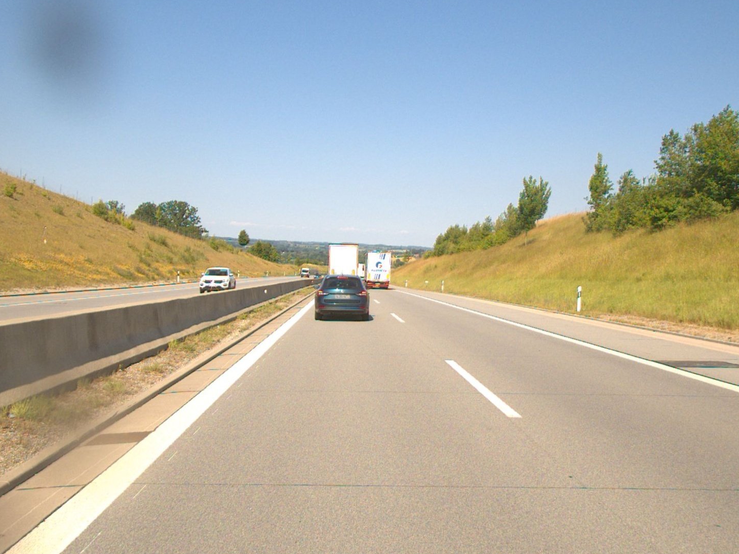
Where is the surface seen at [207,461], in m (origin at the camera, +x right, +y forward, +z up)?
(-1.32, 6.72, -1.43)

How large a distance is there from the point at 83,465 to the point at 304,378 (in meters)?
5.49

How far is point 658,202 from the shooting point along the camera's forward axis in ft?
165

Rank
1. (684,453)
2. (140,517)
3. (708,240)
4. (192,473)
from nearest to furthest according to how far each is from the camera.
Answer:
(140,517)
(192,473)
(684,453)
(708,240)

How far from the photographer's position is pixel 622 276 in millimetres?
40619

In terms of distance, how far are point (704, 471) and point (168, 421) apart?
16.6ft

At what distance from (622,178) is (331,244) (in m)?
25.5

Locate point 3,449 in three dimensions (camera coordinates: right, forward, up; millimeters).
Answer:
(-3045, 6890, -1366)

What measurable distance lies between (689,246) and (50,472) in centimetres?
3634

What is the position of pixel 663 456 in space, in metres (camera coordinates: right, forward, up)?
(2.53, 7.14, -1.47)

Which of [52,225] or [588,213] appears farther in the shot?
[52,225]

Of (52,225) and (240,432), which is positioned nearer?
(240,432)

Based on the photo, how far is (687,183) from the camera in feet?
163

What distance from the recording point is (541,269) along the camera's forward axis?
57.8m

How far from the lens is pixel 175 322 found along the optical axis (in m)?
16.7

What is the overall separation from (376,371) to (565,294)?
106 feet

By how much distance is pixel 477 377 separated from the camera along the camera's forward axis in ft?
40.6

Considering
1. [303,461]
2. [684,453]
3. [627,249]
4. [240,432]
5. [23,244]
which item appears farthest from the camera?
[23,244]

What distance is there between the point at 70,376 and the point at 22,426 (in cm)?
229

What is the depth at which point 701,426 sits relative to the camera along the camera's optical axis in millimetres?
8644

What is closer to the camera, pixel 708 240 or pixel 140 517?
pixel 140 517

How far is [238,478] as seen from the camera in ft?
20.3

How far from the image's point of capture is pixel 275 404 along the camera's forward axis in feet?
31.7
